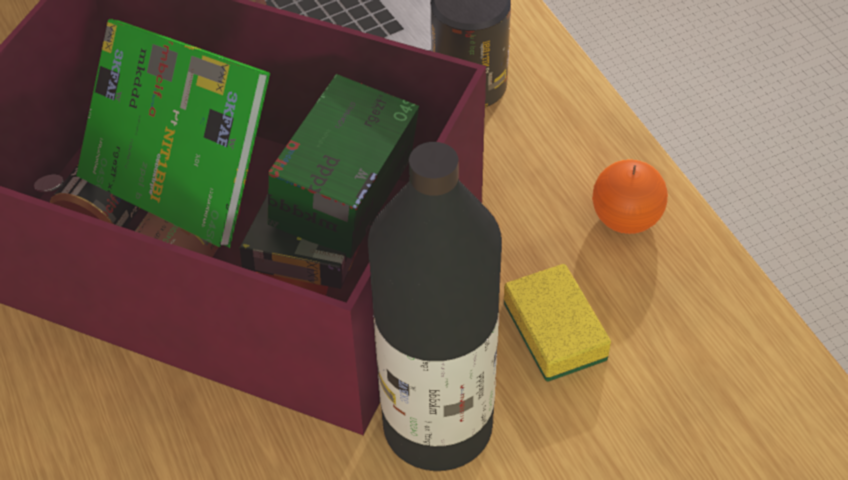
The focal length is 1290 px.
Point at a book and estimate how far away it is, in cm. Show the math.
Pixel: (172, 129)
Opposite edges: (150, 212), (189, 45)
Span in pixels = sqrt((189 - 150)^2 + (212 - 45)^2) = 171 px
Real span: about 13.6 cm
Distance from the camera = focal length * real span / span in pixels = 1290 * 13.6 / 171 = 102.6 cm
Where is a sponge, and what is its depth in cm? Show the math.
Pixel: (556, 322)
Opposite edges: (531, 274), (582, 369)
Span in pixels = sqrt((582 - 531)^2 + (369 - 274)^2) = 108 px
Real span: about 9.2 cm
Distance from the camera = focal length * real span / span in pixels = 1290 * 9.2 / 108 = 109.9 cm
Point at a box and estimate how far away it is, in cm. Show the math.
Pixel: (341, 165)
Opposite edges: (297, 236), (383, 92)
Span in pixels = sqrt((383 - 297)^2 + (236 - 92)^2) = 168 px
Real span: about 13.7 cm
Distance from the camera = focal length * real span / span in pixels = 1290 * 13.7 / 168 = 105.2 cm
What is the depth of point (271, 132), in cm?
120.9
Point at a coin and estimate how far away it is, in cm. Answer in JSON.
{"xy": [48, 183], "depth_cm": 111.9}
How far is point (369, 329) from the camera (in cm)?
94.8
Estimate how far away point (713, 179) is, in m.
1.979
